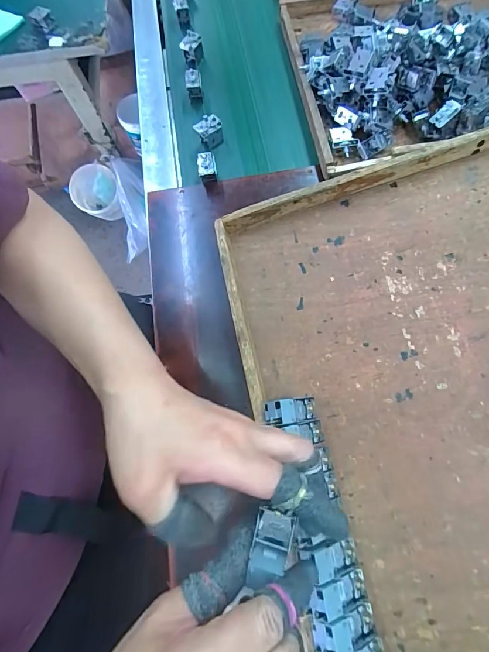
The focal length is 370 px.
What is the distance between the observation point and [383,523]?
0.375 m

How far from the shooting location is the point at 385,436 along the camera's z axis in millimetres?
391

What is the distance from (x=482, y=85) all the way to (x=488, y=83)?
0.052 ft

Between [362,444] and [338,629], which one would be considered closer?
[338,629]

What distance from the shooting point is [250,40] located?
95.9 cm

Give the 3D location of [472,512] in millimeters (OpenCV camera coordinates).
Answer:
(216, 172, 355)

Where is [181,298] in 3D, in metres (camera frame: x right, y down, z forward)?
(-0.077, -0.040, 0.476)

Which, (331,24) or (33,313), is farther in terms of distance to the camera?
(331,24)

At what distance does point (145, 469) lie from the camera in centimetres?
23.2

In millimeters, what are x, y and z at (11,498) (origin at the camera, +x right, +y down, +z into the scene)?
(-168, 121, 311)

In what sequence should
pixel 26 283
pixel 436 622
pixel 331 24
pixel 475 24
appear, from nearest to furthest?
pixel 26 283
pixel 436 622
pixel 475 24
pixel 331 24

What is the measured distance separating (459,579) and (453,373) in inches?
7.15

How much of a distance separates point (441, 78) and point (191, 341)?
49.6 centimetres

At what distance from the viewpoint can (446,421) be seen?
1.239 ft

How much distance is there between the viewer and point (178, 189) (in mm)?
520

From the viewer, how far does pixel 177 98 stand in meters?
0.586

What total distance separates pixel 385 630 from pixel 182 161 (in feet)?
1.935

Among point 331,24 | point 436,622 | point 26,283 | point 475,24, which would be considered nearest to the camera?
point 26,283

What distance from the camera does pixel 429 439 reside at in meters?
0.379

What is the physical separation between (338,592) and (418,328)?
0.255 meters

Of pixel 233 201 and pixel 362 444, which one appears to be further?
pixel 233 201

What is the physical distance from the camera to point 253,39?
0.956 metres

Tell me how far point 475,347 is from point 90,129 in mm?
818
